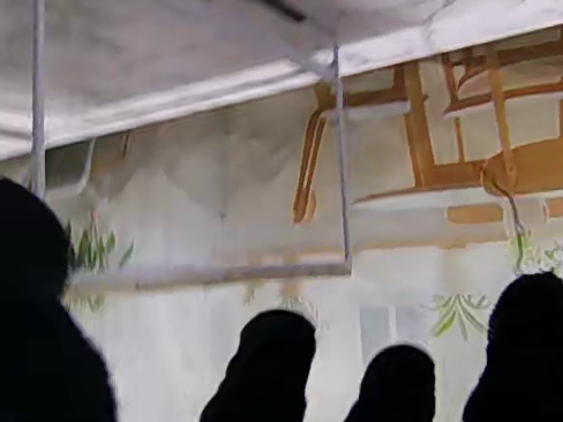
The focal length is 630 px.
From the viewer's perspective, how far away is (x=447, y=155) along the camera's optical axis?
72.3cm

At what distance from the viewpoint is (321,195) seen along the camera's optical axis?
2.633ft

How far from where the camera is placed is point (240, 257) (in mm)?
859

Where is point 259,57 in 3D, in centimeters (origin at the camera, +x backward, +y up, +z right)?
(-51.4, 12.6, -1.7)

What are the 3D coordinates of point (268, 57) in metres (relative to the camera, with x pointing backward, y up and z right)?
(-0.514, 0.126, -0.009)

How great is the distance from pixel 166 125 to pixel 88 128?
24.1 cm

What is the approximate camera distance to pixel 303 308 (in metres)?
0.794

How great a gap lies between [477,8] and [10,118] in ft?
1.638

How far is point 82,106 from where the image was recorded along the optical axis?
64.8cm

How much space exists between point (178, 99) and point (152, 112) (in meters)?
0.058

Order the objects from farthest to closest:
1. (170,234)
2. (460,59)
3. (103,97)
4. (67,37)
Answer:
(170,234) → (460,59) → (103,97) → (67,37)

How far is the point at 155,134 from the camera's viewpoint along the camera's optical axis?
990 mm

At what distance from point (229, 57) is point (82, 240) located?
2.057 feet

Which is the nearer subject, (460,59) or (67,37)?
(67,37)

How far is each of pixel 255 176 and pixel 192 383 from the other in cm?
28.9

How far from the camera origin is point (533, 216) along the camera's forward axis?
2.210 ft

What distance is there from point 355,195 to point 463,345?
0.218 metres

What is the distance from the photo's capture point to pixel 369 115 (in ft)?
2.560

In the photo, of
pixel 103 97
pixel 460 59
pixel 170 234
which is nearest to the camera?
pixel 103 97

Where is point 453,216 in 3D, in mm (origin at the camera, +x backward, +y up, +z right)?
(-717, -6, 202)

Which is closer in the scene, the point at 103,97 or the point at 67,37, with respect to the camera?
the point at 67,37

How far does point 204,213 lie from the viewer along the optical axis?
90.9cm
